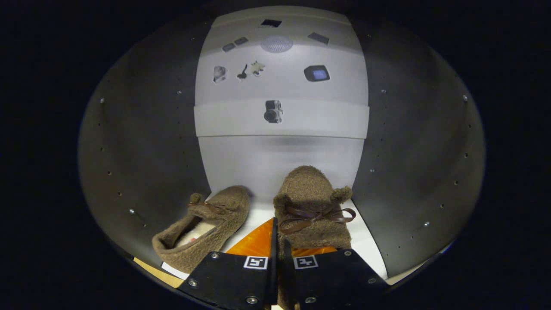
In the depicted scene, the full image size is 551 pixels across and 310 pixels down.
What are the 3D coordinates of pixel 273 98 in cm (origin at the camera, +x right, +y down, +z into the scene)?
(-1.0, -12.1, 21.8)

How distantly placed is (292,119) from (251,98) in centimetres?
8.3

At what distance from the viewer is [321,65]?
0.191 m

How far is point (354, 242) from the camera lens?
0.169 meters

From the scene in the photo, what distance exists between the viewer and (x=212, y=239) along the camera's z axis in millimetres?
128

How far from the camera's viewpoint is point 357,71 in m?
0.185

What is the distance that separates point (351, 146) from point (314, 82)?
15.0cm

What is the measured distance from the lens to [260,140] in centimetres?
24.5

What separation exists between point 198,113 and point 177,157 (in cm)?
10.5

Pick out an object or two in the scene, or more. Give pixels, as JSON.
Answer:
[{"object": "shoe cabinet", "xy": [142, 142]}]

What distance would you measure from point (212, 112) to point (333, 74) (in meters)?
0.237

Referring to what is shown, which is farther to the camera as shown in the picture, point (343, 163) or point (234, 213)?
point (343, 163)

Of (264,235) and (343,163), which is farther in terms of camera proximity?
(343,163)

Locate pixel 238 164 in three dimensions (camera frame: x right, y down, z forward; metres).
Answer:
(-0.080, 0.008, 0.266)

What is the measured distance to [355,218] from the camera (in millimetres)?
224

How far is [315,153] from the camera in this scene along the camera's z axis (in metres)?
0.250

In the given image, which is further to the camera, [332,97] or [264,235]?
[332,97]

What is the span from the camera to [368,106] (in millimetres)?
208
